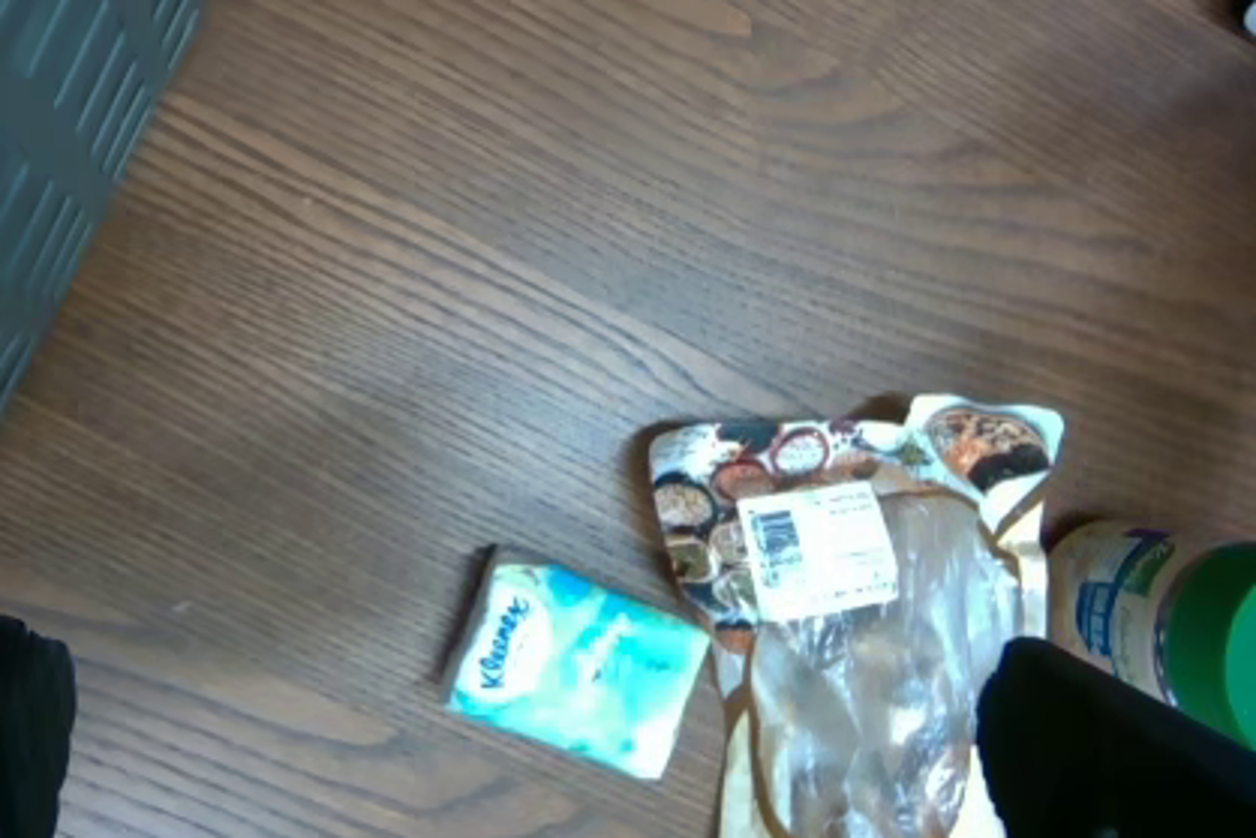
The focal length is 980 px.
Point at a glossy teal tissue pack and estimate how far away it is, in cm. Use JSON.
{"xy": [575, 662], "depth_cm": 30.9}
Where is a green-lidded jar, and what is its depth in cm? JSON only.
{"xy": [1248, 629], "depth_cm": 28.8}
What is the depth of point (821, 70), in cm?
36.9
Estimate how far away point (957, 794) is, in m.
0.323
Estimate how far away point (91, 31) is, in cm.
22.0
